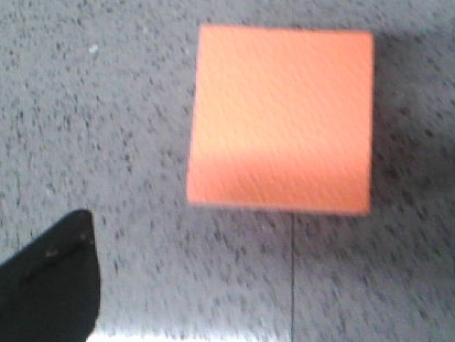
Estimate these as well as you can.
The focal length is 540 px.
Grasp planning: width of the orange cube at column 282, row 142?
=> roughly 6.0 cm
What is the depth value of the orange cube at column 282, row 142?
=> roughly 18.0 cm
